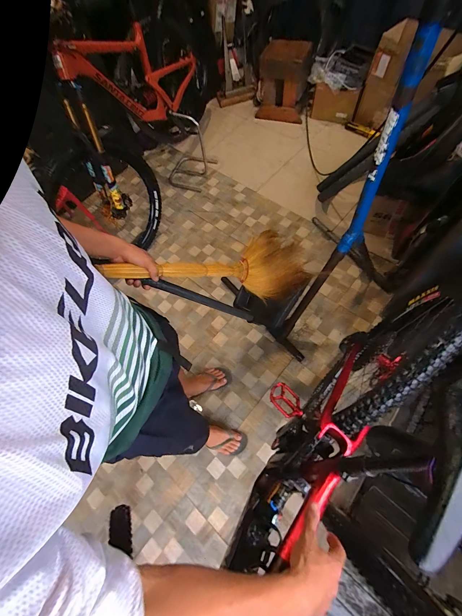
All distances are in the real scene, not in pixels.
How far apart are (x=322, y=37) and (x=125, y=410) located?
2.566 m

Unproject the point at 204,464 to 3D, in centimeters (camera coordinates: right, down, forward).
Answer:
(-12.3, 72.5, 122.9)

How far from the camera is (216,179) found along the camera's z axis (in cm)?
196.8

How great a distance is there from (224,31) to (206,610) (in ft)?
9.948

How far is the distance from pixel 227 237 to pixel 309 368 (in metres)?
0.957

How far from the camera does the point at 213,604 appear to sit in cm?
31.3

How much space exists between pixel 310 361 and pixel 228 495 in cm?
72.0

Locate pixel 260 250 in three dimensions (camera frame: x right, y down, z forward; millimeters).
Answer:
(122, -240, 1100)

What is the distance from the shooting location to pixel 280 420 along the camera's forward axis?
125.3 centimetres

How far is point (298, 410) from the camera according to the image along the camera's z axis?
0.807m

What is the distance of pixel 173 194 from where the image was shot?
6.321 ft

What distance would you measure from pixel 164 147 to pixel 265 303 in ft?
5.881

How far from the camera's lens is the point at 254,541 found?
2.008 feet

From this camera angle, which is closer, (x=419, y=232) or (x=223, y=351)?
(x=419, y=232)

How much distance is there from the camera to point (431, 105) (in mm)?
1317

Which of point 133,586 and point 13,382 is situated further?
point 133,586

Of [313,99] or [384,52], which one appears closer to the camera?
[384,52]

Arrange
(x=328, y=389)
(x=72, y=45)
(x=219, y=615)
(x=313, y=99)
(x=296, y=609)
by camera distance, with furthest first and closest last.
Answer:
(x=313, y=99) > (x=72, y=45) > (x=328, y=389) > (x=296, y=609) > (x=219, y=615)

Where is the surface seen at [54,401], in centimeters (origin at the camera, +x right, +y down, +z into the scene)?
(-15.0, 7.9, 22.6)

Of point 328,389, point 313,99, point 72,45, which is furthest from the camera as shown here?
point 313,99

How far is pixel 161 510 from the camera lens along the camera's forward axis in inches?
46.68

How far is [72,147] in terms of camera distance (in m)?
1.243

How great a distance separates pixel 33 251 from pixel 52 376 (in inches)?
4.26
